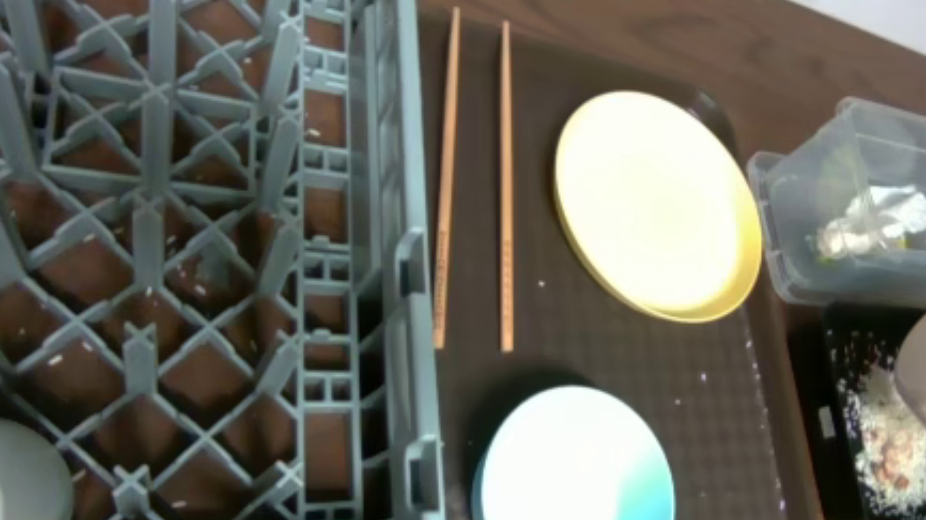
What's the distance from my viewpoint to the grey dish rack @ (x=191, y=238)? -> 35.2 centimeters
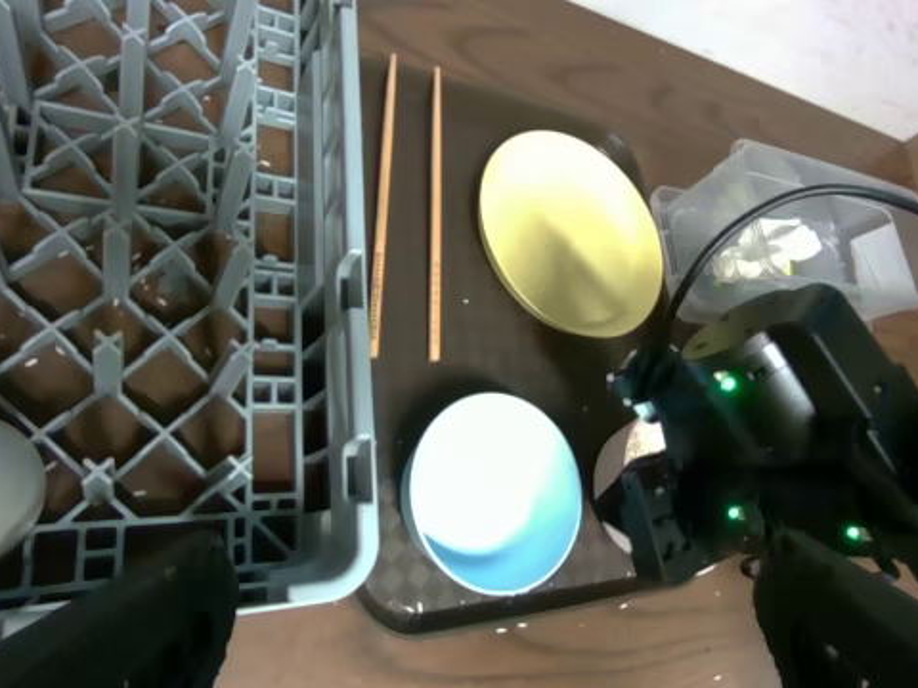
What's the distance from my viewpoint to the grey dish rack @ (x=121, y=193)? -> 32.6 centimeters
